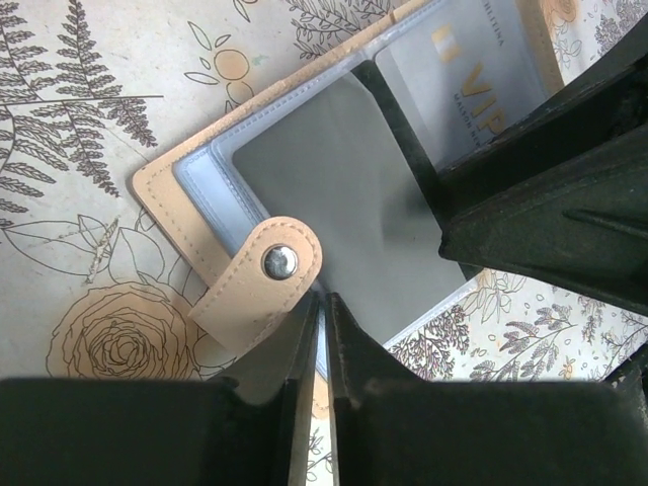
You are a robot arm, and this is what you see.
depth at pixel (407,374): 8.3 cm.
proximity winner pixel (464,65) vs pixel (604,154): Pixel (604,154).
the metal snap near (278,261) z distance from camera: 11.9 cm.
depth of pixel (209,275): 13.7 cm.
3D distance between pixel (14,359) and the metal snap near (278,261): 7.1 cm.
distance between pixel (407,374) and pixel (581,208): 7.5 cm.
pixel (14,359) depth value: 11.0 cm.
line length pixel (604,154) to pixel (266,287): 9.6 cm.
